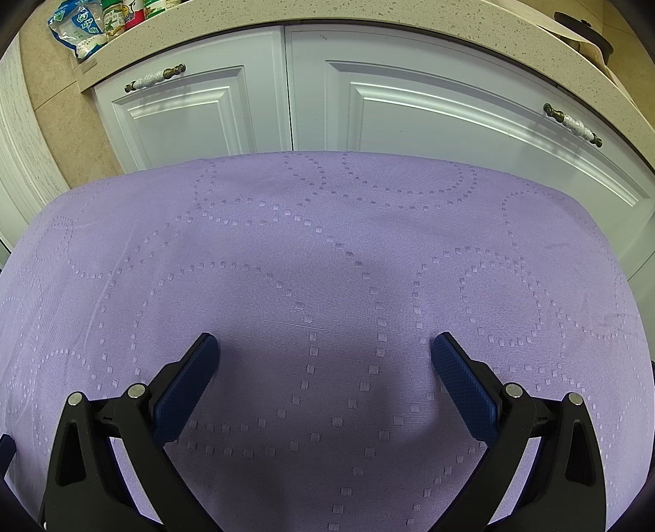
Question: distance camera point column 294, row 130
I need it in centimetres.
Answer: 31.2cm or so.

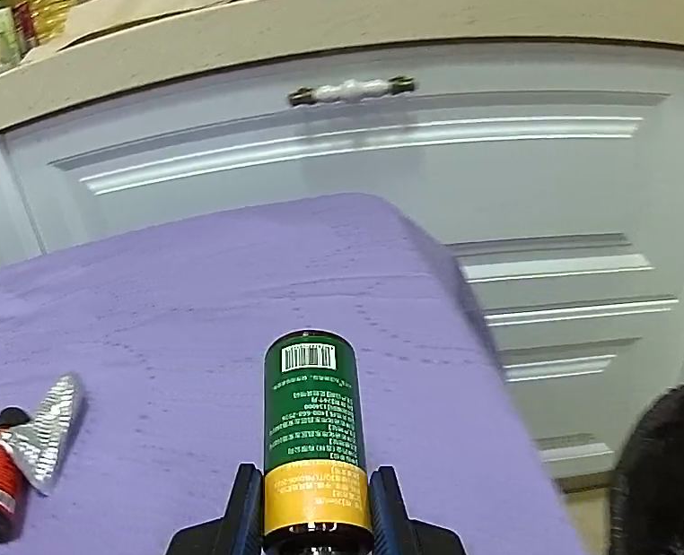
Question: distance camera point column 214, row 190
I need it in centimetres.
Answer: 57.0cm or so.

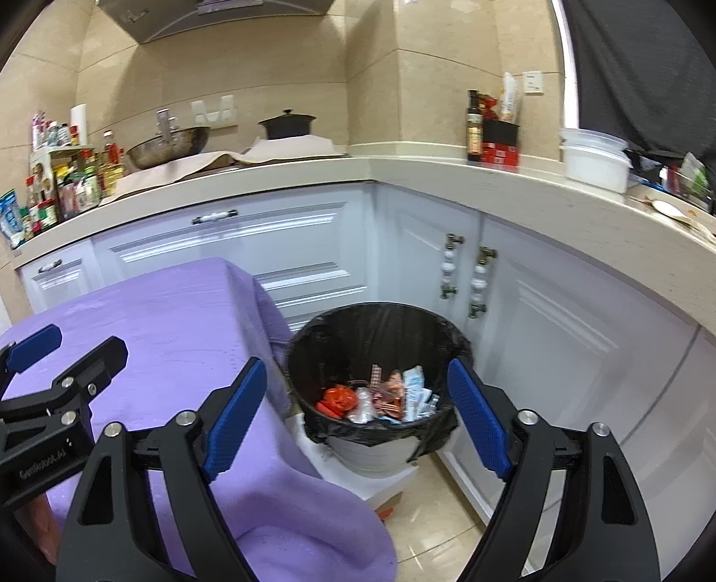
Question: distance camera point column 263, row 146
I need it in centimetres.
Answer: 73.5cm or so.

